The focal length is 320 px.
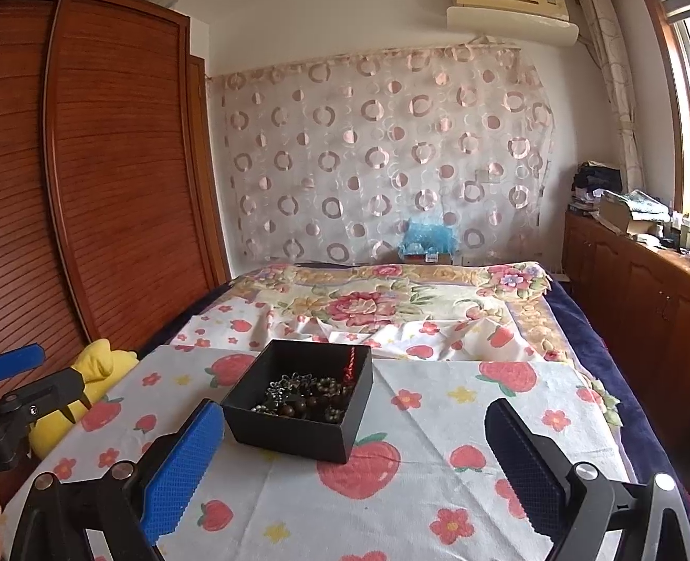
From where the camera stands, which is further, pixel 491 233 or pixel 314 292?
pixel 491 233

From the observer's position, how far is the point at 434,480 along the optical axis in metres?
0.239

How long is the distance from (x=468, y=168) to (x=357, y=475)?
2.029m

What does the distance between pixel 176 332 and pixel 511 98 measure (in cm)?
221.8

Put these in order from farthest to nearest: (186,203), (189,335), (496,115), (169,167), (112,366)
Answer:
(496,115)
(186,203)
(169,167)
(189,335)
(112,366)

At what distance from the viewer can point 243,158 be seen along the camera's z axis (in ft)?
7.101

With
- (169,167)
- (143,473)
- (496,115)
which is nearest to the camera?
(143,473)

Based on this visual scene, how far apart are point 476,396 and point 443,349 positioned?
0.564 metres

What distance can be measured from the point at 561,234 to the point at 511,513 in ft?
7.275

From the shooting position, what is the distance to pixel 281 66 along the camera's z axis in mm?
1880

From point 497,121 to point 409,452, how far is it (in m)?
2.078

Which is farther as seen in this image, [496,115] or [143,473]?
[496,115]

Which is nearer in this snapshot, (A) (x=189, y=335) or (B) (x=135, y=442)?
(B) (x=135, y=442)

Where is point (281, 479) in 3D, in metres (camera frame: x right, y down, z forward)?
(-0.061, 0.184, 0.257)

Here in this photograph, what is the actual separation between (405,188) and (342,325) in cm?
129.4

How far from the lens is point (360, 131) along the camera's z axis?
77.08 inches

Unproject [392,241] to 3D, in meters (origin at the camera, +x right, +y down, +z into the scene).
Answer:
(0.322, -0.265, 2.186)

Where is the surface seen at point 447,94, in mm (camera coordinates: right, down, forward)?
(631, -1200, 1748)

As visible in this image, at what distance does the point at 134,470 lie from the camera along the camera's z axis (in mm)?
59

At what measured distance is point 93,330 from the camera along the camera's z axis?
776 mm

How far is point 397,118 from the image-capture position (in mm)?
1881

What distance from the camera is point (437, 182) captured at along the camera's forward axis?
6.546 feet

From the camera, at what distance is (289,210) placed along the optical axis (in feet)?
7.357
